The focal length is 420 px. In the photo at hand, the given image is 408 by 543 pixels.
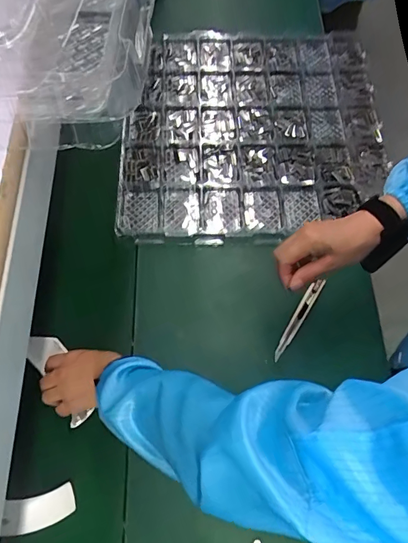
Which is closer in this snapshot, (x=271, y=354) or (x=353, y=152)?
(x=271, y=354)

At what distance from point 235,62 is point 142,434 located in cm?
76.7

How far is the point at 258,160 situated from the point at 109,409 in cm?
53.3

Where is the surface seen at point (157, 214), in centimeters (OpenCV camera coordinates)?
(-8.2, -10.0, 73.9)

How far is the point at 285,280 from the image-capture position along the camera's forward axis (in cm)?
51.6

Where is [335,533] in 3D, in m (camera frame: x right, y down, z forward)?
(0.073, 0.146, 0.234)

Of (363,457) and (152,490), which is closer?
(363,457)

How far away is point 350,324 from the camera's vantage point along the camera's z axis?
77.3 cm

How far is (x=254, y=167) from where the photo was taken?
779 mm

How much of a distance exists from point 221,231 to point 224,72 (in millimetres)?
380

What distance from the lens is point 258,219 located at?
73.6cm

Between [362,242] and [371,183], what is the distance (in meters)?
0.33

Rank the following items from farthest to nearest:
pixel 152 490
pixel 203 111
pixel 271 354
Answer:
pixel 203 111 > pixel 271 354 > pixel 152 490

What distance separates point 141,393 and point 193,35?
800 millimetres

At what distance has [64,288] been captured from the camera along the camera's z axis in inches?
26.25

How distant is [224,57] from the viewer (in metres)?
0.89

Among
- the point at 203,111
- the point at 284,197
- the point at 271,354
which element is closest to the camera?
the point at 271,354

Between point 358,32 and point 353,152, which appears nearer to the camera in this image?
point 353,152

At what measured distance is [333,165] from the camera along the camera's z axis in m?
0.78

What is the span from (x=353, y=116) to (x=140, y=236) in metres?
0.49

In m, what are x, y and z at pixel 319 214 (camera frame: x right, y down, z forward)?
(0.202, -0.100, 0.735)

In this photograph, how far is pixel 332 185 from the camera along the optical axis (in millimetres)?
756

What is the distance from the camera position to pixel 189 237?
2.303 ft
